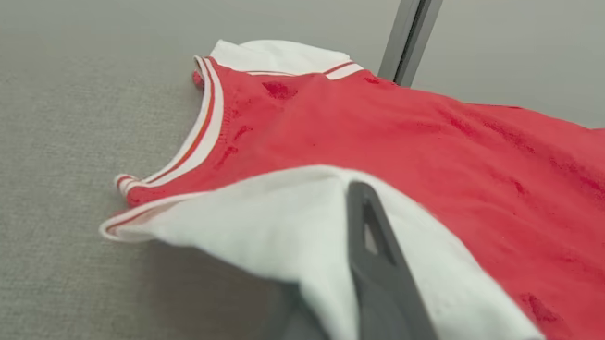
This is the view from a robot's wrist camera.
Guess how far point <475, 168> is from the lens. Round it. Looks like 12 in.
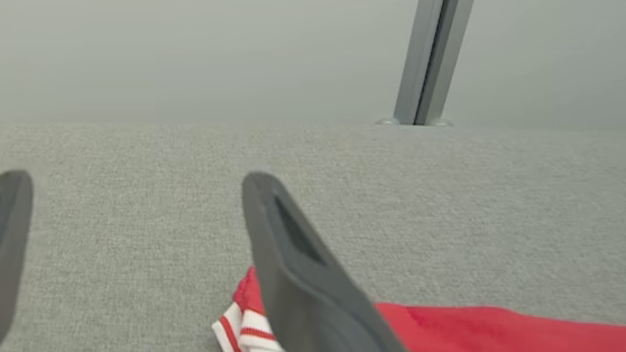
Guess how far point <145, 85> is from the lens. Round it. Looks like 29 in.
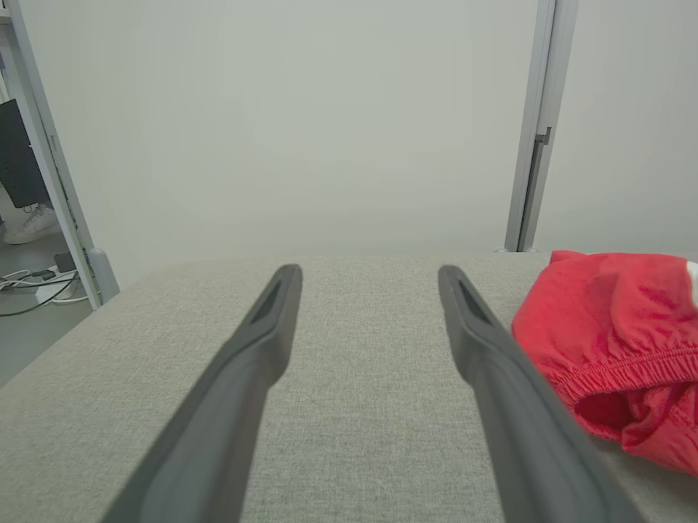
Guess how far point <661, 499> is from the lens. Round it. Looks like 7 in.
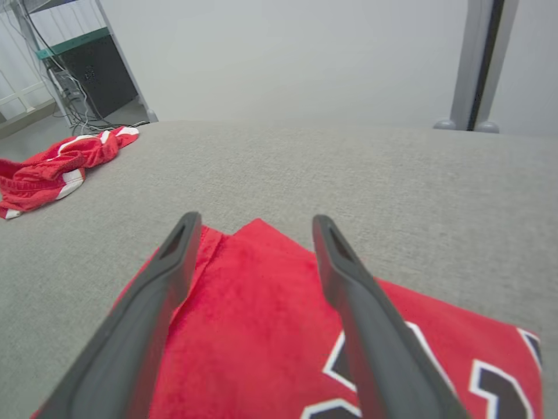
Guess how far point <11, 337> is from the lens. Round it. Looks like 9 in.
